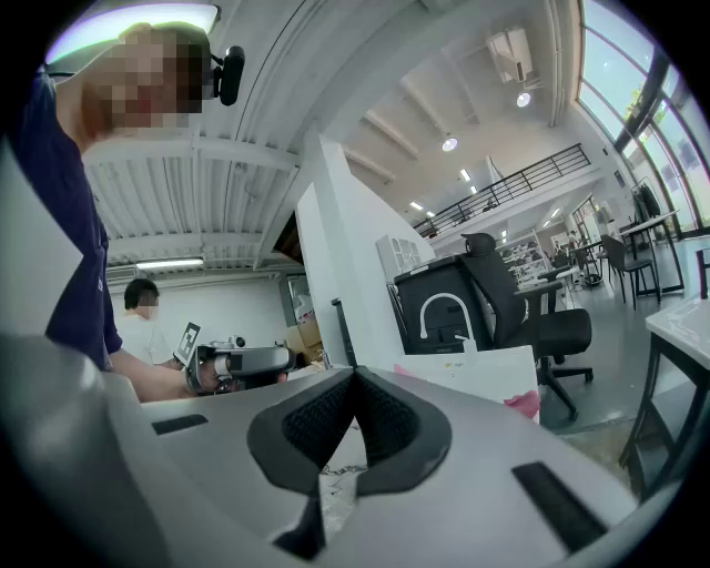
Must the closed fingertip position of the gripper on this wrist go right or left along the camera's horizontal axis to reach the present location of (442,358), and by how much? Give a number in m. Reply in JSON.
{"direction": "right", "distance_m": 0.445}

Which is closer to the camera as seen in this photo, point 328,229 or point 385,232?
point 328,229

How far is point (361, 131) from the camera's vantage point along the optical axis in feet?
11.931

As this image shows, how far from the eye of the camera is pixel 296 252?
9.769ft

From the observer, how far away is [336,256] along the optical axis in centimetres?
103.7

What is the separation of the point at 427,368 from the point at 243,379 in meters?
0.818

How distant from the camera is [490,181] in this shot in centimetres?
384.5

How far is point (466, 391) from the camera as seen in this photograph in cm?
58.9

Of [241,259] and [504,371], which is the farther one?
[241,259]

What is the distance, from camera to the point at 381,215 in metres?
2.964

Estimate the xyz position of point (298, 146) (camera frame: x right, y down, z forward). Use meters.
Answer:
(-0.576, -1.399, 1.342)

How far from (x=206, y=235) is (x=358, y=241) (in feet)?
8.561

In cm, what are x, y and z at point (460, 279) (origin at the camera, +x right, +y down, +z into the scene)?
(62.6, -4.6, 91.3)

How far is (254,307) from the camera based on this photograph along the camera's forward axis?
3324 millimetres

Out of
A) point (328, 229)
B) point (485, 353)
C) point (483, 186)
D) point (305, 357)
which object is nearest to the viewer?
point (485, 353)

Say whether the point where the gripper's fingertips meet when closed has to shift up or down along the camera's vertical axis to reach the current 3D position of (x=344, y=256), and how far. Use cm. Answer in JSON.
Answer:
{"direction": "up", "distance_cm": 23.0}

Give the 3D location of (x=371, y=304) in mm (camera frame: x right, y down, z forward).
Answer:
(82, 101, 941)

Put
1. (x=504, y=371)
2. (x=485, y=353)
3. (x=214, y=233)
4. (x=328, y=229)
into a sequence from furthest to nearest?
(x=214, y=233), (x=328, y=229), (x=485, y=353), (x=504, y=371)

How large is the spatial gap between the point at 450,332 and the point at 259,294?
3761mm

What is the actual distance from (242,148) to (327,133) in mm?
757

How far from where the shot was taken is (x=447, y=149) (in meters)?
3.689

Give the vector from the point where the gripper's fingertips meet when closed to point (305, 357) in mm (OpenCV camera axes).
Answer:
(-544, 717, 1588)

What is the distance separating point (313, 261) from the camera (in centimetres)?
178.7

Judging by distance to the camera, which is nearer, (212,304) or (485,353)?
(485,353)

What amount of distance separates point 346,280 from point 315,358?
112.6cm

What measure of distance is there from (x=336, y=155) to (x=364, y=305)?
3.890 ft

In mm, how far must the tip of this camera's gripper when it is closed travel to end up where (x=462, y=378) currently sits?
778
